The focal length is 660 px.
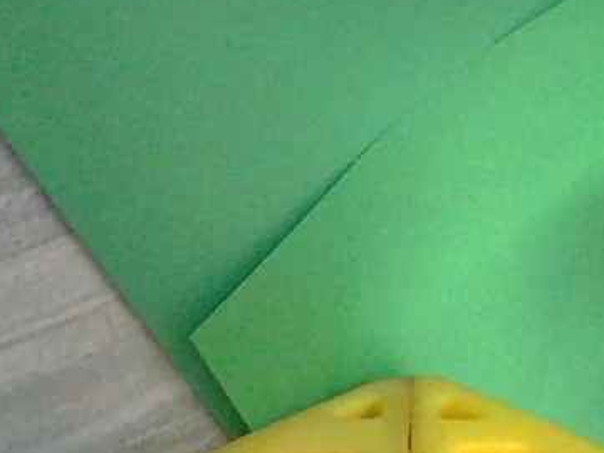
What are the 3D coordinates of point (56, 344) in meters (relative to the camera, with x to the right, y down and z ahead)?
(-0.024, 0.011, 0.069)

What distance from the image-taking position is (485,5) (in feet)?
0.284

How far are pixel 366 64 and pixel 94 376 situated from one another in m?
0.045

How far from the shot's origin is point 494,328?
3.95 inches

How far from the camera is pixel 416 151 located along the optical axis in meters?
0.085

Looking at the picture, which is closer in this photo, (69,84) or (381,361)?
(69,84)

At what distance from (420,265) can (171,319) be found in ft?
0.111

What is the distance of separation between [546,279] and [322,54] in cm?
5.5

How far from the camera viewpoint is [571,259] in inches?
4.17

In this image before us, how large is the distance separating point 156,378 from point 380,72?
1.70 inches

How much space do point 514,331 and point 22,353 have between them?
0.070 m

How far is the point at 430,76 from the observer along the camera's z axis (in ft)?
0.276

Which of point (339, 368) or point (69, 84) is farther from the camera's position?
point (339, 368)

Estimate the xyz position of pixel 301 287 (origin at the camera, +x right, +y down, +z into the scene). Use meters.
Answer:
(0.000, 0.007, 0.080)

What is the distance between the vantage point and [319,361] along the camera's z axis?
8.4 cm

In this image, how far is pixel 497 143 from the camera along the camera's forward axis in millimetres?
92

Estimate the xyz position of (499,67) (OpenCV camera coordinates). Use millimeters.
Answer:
(28, -23, 90)

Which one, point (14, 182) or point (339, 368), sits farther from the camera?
point (339, 368)

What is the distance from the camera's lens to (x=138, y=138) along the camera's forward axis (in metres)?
0.068

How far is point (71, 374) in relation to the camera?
71mm
